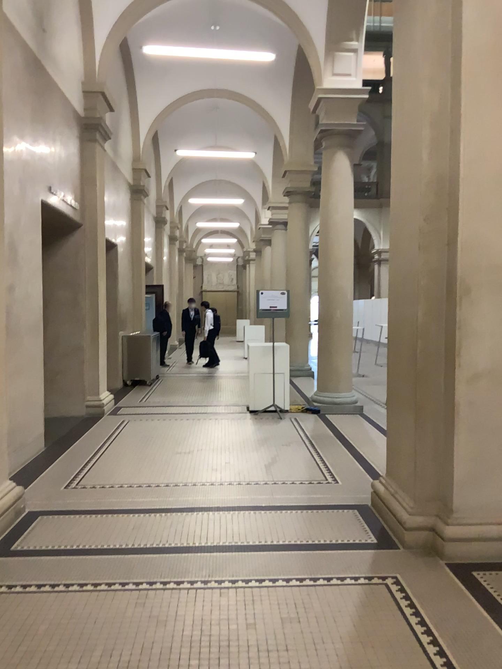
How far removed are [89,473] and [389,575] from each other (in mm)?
2857

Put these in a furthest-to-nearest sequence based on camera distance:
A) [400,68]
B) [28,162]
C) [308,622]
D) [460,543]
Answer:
[28,162] > [400,68] > [460,543] > [308,622]

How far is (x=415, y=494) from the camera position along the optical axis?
3703mm

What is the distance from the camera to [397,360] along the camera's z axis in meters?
3.75

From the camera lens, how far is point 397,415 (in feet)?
12.3

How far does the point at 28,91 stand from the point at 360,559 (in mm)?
4204

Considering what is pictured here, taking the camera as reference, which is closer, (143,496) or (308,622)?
(308,622)

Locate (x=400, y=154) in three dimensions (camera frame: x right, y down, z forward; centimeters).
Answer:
(99, -114, 367)

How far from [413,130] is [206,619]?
10.3 feet

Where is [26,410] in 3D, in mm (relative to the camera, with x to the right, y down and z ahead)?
(-1813, 674, 4500)

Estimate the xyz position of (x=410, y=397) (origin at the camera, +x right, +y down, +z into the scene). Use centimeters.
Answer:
(108, 47, 373)

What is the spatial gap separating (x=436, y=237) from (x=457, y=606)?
214 cm

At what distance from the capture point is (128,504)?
4.31 metres

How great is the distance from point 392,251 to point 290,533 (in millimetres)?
2059

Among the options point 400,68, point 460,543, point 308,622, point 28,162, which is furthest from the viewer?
point 28,162

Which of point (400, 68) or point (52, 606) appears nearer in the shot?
point (52, 606)

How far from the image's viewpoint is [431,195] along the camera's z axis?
3.62 m

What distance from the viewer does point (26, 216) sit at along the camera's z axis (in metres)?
4.31

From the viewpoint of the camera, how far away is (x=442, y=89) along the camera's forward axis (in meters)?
3.53

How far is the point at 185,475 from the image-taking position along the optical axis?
16.2 feet

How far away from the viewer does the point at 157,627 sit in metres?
2.70

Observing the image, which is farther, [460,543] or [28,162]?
[28,162]

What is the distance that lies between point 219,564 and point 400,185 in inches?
105
